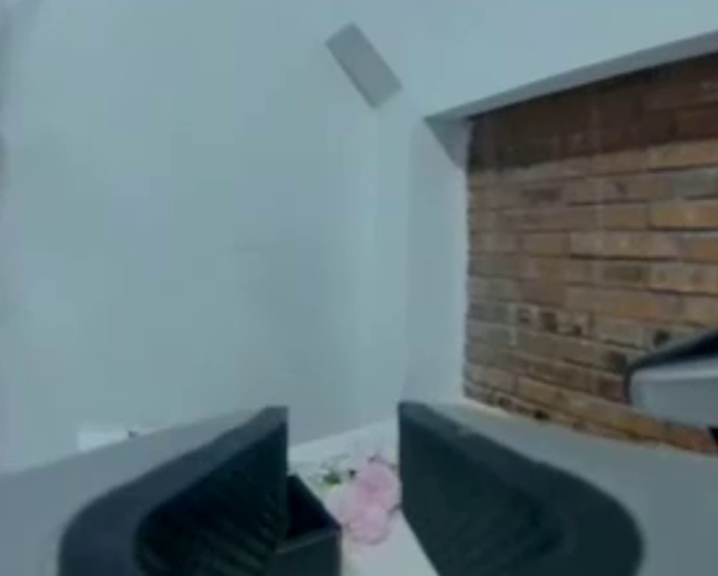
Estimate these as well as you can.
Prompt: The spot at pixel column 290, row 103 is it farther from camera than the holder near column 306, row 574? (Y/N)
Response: Y

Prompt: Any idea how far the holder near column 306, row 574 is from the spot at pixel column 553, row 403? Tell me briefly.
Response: roughly 76.6 centimetres

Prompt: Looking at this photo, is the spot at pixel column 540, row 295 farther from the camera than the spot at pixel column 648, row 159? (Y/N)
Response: Y

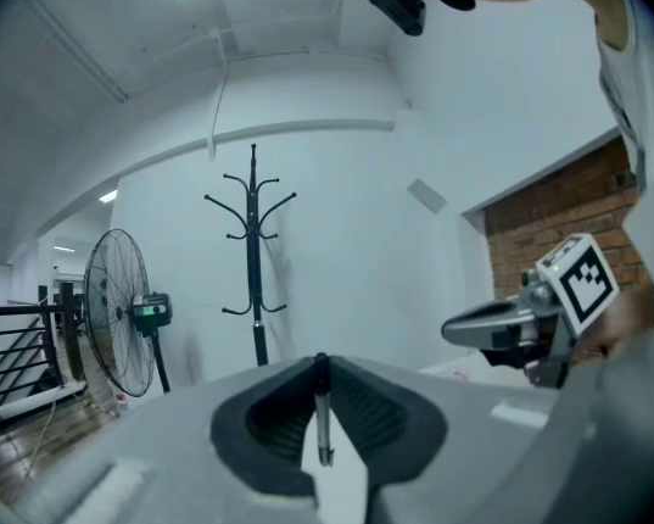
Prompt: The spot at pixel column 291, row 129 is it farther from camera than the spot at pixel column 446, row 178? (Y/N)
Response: Y

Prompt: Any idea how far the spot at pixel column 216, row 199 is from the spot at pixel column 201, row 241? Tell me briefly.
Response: roughly 26.8 centimetres

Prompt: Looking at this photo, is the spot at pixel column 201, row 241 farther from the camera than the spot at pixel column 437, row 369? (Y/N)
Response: Y

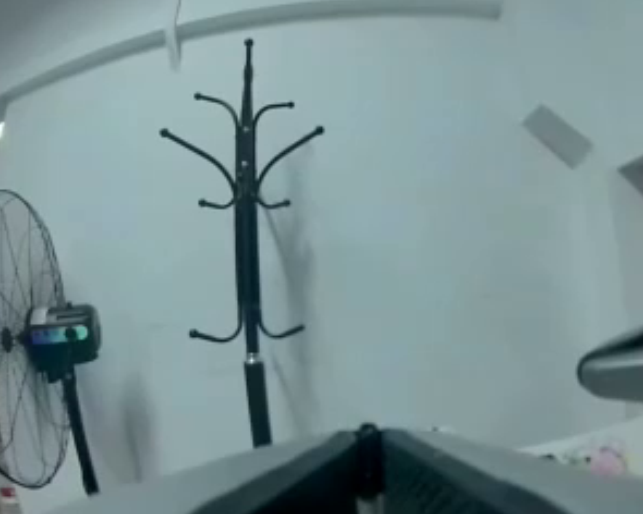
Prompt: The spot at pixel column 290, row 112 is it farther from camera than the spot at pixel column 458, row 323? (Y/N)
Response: Y

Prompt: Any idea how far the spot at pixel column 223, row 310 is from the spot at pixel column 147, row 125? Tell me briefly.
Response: roughly 71.4 centimetres

